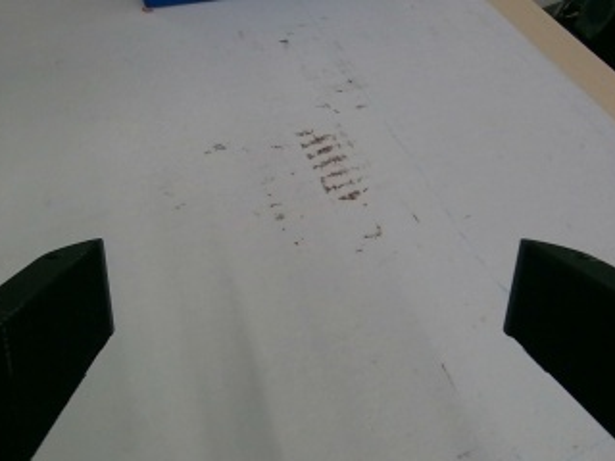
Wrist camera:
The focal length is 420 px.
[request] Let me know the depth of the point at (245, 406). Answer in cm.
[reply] 21.8 cm
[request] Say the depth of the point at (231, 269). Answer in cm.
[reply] 25.9 cm
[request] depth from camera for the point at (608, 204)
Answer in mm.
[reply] 333 mm
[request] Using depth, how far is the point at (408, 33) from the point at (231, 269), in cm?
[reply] 30.7 cm
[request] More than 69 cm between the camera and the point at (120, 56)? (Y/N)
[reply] N
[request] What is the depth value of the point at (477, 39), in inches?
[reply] 16.9 in
